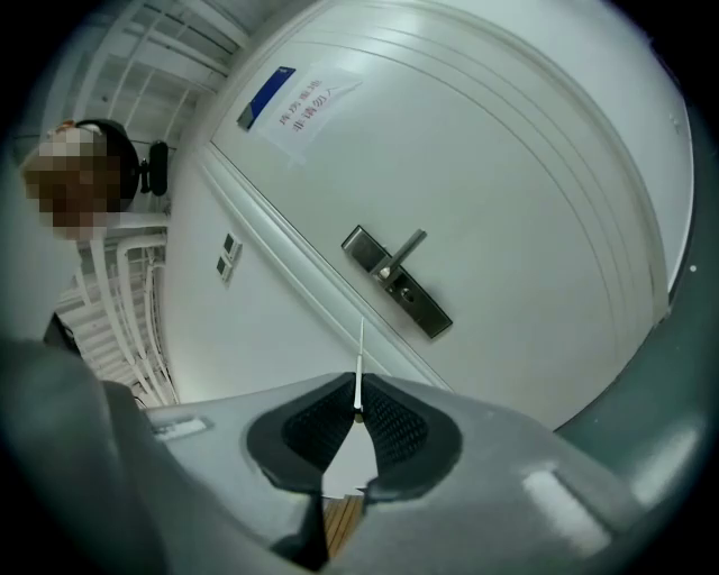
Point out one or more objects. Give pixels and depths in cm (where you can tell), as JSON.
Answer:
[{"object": "key", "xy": [360, 357]}, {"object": "lock plate", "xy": [399, 281], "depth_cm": 38.5}]

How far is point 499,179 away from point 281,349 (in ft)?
2.617

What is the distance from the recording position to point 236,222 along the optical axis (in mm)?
491

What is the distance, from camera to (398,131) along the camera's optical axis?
306 millimetres

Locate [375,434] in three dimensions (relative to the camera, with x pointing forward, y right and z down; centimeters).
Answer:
(8.5, 0.9, 9.0)

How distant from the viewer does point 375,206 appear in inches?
14.45

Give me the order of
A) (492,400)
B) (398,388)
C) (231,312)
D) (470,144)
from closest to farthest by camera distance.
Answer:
1. (398,388)
2. (470,144)
3. (492,400)
4. (231,312)

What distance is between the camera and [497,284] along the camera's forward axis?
327mm

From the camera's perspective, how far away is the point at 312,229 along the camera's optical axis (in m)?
0.426

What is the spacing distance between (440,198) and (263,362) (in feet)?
2.659

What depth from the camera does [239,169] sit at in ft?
1.470

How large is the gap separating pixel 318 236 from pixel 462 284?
37.1cm

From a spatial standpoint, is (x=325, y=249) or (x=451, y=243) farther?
(x=325, y=249)

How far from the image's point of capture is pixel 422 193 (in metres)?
0.331

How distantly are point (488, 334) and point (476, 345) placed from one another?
40 mm

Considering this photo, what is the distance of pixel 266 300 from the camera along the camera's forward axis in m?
0.524

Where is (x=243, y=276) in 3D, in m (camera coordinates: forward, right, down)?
(0.536, -0.418, -0.038)

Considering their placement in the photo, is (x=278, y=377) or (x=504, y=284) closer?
(x=504, y=284)
